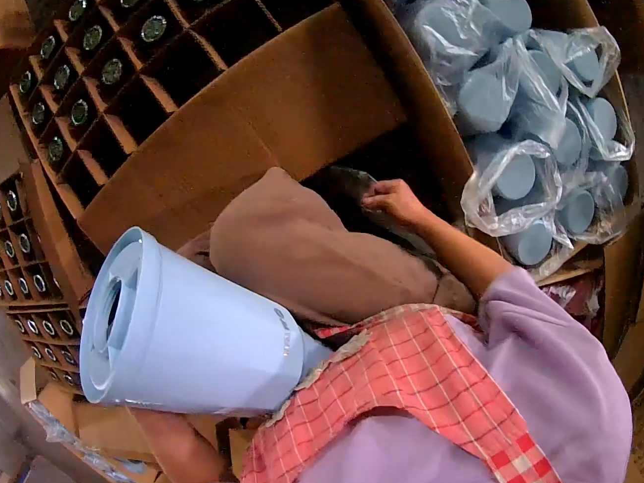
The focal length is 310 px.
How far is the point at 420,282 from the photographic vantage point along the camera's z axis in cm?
36.1

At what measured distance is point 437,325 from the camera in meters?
0.237

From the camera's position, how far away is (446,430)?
156mm

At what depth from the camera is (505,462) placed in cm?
12.0

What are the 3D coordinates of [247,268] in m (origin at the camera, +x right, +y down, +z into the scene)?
(-0.073, 0.026, 0.297)

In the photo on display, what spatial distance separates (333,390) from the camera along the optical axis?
23.7 cm

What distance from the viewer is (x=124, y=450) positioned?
669 millimetres

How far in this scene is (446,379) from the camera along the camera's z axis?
0.614 feet

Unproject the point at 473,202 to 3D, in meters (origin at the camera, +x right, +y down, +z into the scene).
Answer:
(0.220, -0.058, 0.408)

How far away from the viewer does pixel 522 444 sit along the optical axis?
12.3cm

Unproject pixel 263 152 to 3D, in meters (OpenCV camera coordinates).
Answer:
(-0.097, -0.147, 0.489)

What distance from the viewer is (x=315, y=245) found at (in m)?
0.308
